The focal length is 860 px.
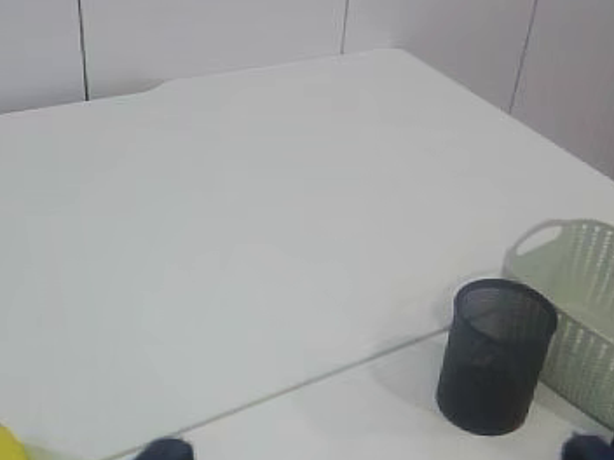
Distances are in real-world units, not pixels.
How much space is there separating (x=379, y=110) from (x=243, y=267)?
0.411 meters

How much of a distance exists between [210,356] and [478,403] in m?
0.238

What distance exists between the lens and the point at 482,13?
1443mm

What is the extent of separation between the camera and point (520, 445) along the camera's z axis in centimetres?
69.3

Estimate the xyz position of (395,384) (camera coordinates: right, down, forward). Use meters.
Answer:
(0.077, 0.135, 0.742)

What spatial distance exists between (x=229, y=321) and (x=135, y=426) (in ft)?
0.484

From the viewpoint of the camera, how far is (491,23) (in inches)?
57.75

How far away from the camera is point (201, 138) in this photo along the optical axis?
42.52 inches

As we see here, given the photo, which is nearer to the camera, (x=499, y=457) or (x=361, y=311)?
(x=499, y=457)

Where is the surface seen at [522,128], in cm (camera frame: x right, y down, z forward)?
(29.8, -14.1, 117.8)

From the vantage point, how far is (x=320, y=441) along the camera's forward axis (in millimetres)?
681

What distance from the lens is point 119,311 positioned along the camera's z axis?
2.621 ft

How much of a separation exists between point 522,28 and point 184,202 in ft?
2.700

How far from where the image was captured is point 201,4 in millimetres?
1178

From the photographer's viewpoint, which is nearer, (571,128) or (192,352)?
(192,352)

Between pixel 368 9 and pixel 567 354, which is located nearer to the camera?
pixel 567 354

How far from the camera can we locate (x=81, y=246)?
87.5 cm

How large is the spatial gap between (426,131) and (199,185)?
334mm

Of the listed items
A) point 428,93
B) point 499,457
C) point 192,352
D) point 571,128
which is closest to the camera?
point 499,457

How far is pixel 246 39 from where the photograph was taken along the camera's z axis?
1243 mm

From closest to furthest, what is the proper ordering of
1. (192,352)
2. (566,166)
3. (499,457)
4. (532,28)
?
(499,457)
(192,352)
(566,166)
(532,28)

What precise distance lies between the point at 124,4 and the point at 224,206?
1.105 ft

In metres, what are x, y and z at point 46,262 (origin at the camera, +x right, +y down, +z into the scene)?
(-0.251, 0.032, 0.850)
